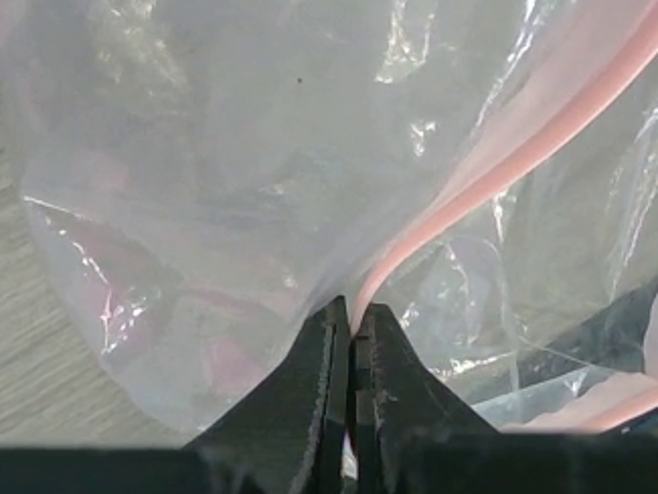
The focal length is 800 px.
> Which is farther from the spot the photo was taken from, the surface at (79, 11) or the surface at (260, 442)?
the surface at (79, 11)
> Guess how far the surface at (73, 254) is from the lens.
36.1 cm
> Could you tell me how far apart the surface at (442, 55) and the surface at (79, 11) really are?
15.3 cm
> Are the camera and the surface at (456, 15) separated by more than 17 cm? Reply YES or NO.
YES
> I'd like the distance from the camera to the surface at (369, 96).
34.7 cm
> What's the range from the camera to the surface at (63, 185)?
35.1 cm
